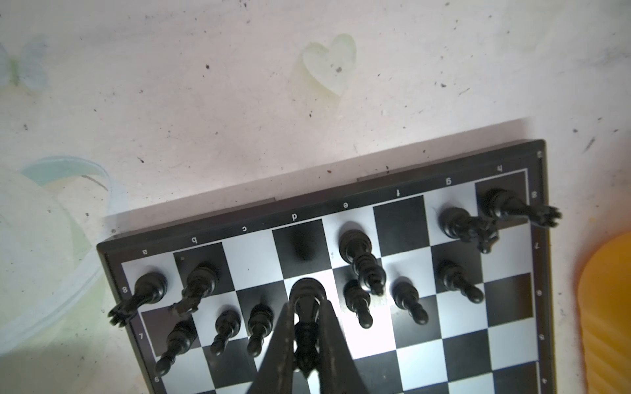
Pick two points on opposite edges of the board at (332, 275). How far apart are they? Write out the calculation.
Actual size ≈ 28.0 cm
Opposite edges: (111, 285), (549, 266)
Size in pixels = √((549 - 111)² + (285 - 266)²) = 438 px
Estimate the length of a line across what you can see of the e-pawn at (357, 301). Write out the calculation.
Actual size ≈ 2.6 cm
Opposite edges: (345, 284), (373, 321)
Size in pixels = √((373 - 345)² + (321 - 284)²) = 46 px
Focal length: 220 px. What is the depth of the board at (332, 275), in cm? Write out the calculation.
Distance = focal length · actual size / size in pixels = 220 · 28.0 / 438 = 14.1 cm
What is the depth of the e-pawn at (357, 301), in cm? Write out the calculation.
Distance = focal length · actual size / size in pixels = 220 · 2.6 / 46 = 12.4 cm
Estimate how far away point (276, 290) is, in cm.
14.2
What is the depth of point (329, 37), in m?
0.14
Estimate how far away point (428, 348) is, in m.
0.15
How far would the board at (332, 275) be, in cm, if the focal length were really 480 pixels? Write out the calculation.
Distance = focal length · actual size / size in pixels = 480 · 28.0 / 438 = 30.7 cm
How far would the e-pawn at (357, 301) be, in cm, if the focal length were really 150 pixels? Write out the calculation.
Distance = focal length · actual size / size in pixels = 150 · 2.6 / 46 = 8.5 cm
